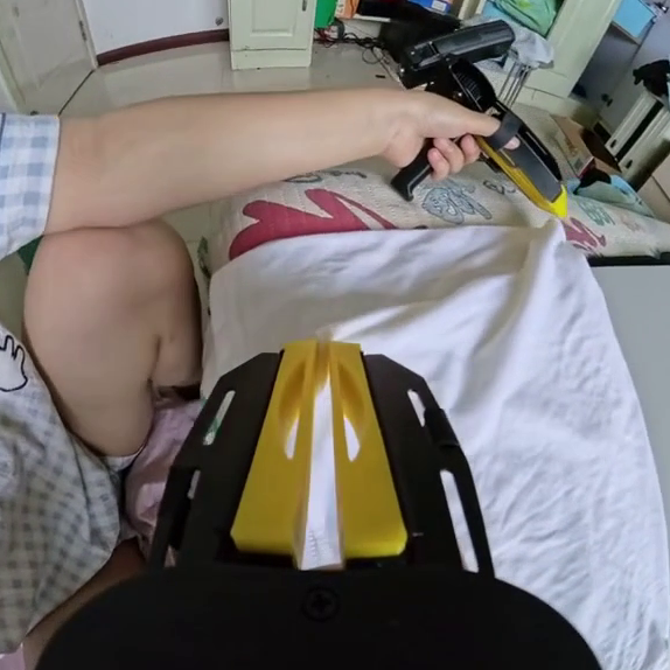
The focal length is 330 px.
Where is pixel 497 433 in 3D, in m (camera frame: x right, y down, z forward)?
(0.126, 0.074, 0.228)

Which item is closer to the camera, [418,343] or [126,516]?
[418,343]

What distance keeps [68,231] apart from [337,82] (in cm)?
187.5

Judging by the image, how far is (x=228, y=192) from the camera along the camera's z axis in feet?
0.825

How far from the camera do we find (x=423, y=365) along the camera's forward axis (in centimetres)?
24.4

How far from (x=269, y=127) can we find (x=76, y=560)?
0.582 meters

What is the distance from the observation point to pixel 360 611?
0.134 ft

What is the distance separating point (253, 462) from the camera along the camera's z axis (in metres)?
0.073

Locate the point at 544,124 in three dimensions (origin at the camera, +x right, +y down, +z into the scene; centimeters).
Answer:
(143.1, -144.4, 172.7)

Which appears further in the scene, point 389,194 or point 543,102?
point 543,102

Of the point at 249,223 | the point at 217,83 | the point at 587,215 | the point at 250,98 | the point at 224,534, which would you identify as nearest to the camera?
the point at 224,534

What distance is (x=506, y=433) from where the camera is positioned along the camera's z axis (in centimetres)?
22.9

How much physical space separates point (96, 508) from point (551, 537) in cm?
56.5

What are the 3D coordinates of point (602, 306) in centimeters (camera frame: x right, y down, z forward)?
(30.1, -3.6, 30.0)

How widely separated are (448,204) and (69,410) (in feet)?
1.720

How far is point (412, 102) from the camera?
244mm

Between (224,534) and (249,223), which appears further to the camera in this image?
(249,223)

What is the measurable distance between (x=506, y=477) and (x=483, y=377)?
0.264 ft

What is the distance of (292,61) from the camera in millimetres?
1545

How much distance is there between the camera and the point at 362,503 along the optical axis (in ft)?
0.212

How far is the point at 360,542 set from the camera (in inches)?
2.25

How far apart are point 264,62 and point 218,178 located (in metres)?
1.960

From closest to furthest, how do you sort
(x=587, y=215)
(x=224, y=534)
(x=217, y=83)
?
1. (x=224, y=534)
2. (x=587, y=215)
3. (x=217, y=83)
